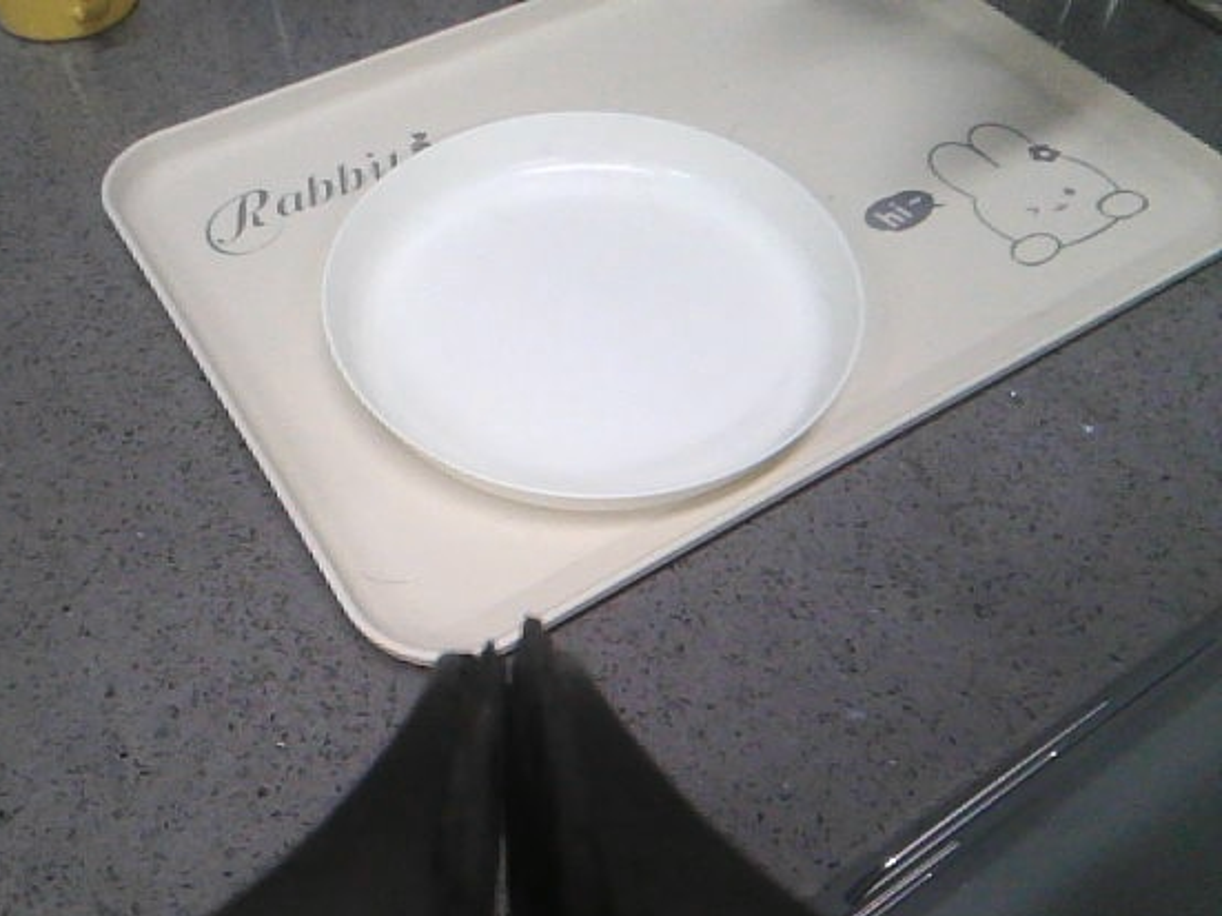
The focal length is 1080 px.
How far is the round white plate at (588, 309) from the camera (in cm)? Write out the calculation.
Actual size ≈ 18.1 cm
Edge pixels: (324, 310), (861, 310)
Apparent size = 861 − 324 = 537 px
Distance from the camera = focal length × actual size / apparent size = 1080 × 18.1 / 537 = 36.4 cm
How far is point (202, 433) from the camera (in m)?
0.36
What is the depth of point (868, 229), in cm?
41.2
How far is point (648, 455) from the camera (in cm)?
34.8
